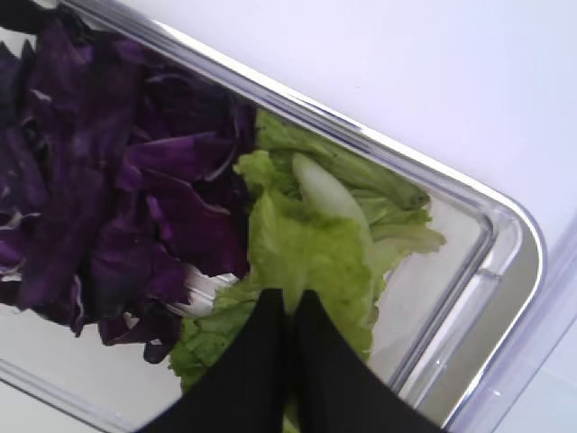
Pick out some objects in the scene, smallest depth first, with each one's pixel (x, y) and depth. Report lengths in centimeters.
- purple cabbage piece: [57, 77], 15.4 cm
- purple cabbage piece: [201, 156], 15.5 cm
- purple cabbage piece: [189, 105], 15.5 cm
- purple cabbage piece: [104, 124], 15.5 cm
- purple cabbage piece: [150, 125], 16.1 cm
- green lettuce leaf: [275, 134], 16.1 cm
- purple cabbage piece: [56, 131], 16.2 cm
- purple cabbage piece: [13, 71], 16.4 cm
- green lettuce leaf: [379, 209], 16.5 cm
- purple cabbage piece: [73, 217], 16.9 cm
- purple cabbage piece: [198, 233], 16.9 cm
- purple cabbage piece: [22, 189], 17.6 cm
- purple cabbage piece: [15, 244], 18.1 cm
- purple cabbage piece: [128, 265], 18.5 cm
- purple cabbage piece: [69, 310], 18.9 cm
- purple cabbage piece: [150, 323], 19.4 cm
- clear plastic container: [430, 306], 19.6 cm

